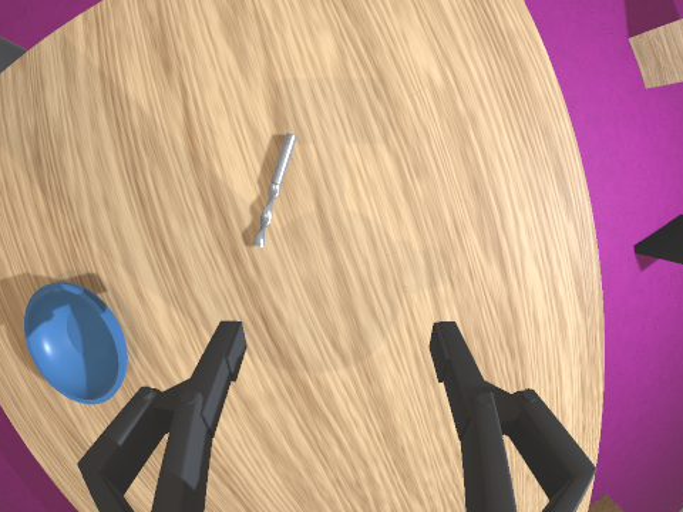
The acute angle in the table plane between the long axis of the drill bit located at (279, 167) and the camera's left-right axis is 73°.
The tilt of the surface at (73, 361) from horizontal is 34°.
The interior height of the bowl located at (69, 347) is 1.1 in.
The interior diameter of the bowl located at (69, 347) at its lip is 3.4 in.
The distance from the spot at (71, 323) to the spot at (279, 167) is 8.1 in.
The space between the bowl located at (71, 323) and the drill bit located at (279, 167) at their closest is 4.4 in.
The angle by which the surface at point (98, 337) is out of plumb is 90°.
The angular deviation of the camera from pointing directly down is 12°.
